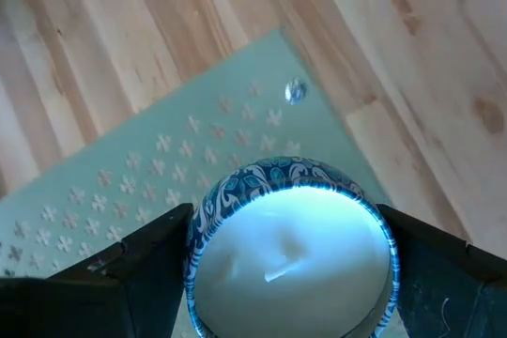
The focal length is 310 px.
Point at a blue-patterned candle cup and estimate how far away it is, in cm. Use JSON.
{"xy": [291, 264], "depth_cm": 8.7}
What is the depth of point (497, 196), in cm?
25.2
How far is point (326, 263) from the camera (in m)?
0.09
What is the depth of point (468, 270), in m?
0.06
